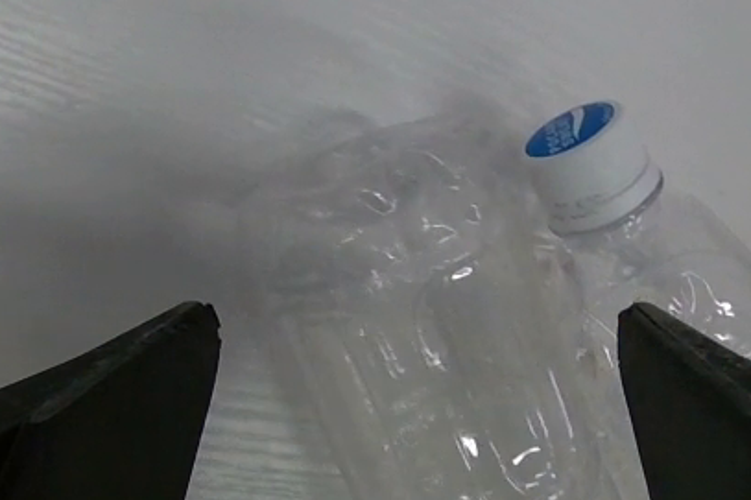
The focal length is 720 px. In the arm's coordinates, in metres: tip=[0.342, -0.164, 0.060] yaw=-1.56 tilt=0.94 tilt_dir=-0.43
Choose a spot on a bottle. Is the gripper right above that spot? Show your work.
Bottle: at (410, 312)
Going straight down, the gripper lands at: (336, 293)
Error right in the picture ≈ 0.021 m
Error up in the picture ≈ -0.007 m
Picture right, in the arm's axes = (cos(yaw), sin(yaw)) = (cos(-1.56), sin(-1.56)) = (0.011, -1.000)
Picture up, in the arm's axes = (-sin(yaw), cos(yaw)) = (1.000, 0.011)
Move = error right × picture right + error up × picture up = 0.021 × (0.011, -1.000) + (-0.007) × (1.000, 0.011) = (-0.007, -0.021) m
Target = tip + move = (0.342, -0.164) + (-0.007, -0.021) = (0.335, -0.185) m
Distance to move = √((-0.007)² + (-0.021)²) = 0.022 m
Lined up (within 0.02 m)? 0.022 ≥ 0.02, so no
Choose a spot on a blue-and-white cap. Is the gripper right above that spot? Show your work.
Blue-and-white cap: at (595, 174)
Going straight down, the gripper lands at: (336, 293)
Error right in the picture ≈ 0.049 m
Error up in the picture ≈ 0.030 m
Picture right, in the arm's axes = (cos(yaw), sin(yaw)) = (cos(-1.56), sin(-1.56)) = (0.011, -1.000)
Picture up, in the arm's axes = (-sin(yaw), cos(yaw)) = (1.000, 0.011)
Move = error right × picture right + error up × picture up = 0.049 × (0.011, -1.000) + 0.030 × (1.000, 0.011) = (0.031, -0.049) m
Target = tip + move = (0.342, -0.164) + (0.031, -0.049) = (0.373, -0.213) m
Distance to move = √(0.031² + (-0.049)²) = 0.058 m
Lined up (within 0.02 m)? 0.058 ≥ 0.02, so no
